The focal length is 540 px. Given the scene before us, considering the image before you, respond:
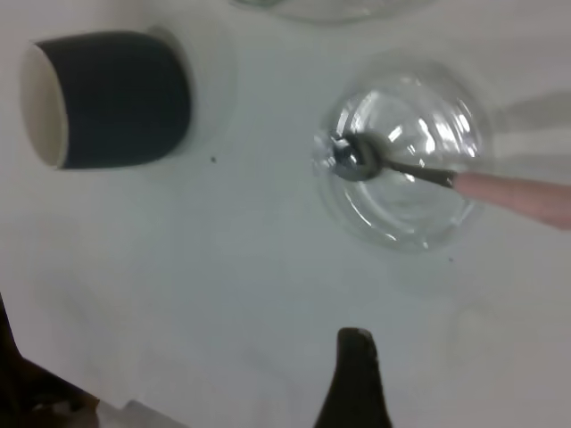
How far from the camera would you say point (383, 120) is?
10.61 inches

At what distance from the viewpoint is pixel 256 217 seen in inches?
14.16

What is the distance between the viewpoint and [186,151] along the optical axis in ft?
1.315

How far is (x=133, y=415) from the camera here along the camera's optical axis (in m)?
0.612

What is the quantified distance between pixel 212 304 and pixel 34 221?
372 mm

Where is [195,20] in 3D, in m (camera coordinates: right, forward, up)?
(-0.056, 0.359, 0.131)

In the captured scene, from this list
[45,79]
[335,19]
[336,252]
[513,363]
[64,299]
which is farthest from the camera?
[64,299]

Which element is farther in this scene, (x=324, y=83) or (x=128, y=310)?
(x=128, y=310)

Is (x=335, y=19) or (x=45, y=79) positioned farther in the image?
(x=45, y=79)

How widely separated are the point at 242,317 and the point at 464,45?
0.247 meters

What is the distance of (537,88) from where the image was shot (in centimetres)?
21.4

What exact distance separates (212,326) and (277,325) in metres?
0.084

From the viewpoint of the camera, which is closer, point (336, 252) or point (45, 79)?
point (336, 252)

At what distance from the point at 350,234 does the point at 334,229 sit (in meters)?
0.012

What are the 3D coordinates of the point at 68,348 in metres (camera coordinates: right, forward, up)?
(-0.275, 0.708, -0.168)

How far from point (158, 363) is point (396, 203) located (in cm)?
33.6

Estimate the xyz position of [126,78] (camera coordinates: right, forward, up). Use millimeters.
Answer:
(-97, 342, 88)

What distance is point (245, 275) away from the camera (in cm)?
38.5

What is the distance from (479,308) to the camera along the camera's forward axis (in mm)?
254

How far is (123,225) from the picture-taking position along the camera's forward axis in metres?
0.507

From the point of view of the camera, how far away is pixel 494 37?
22.2 cm

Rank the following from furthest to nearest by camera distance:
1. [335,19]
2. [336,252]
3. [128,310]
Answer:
1. [128,310]
2. [336,252]
3. [335,19]

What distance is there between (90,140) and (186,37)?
9.9 cm
